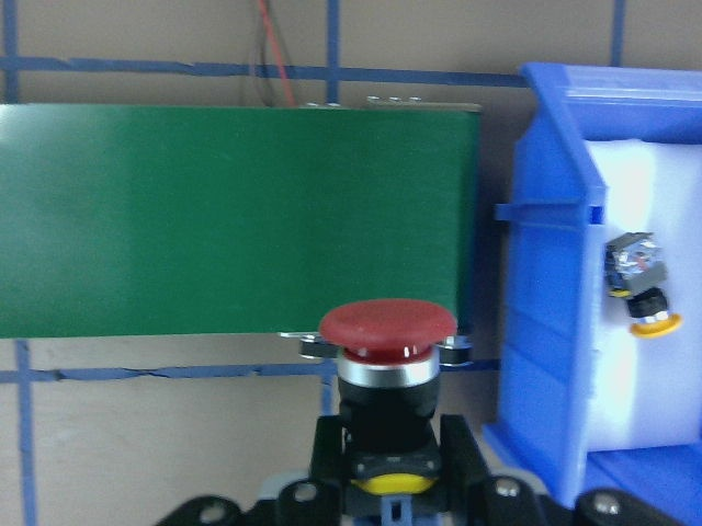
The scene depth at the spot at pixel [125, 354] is 40.3 cm.
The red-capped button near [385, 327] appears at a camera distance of 14.3 cm.
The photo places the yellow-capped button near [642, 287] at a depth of 38.1 cm.
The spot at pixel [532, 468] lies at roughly 36.5 cm from the camera.
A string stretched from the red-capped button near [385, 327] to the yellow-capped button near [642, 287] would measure 31.6 cm.
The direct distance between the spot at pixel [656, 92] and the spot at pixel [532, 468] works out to 28.1 cm.
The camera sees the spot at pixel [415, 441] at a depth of 14.1 cm.
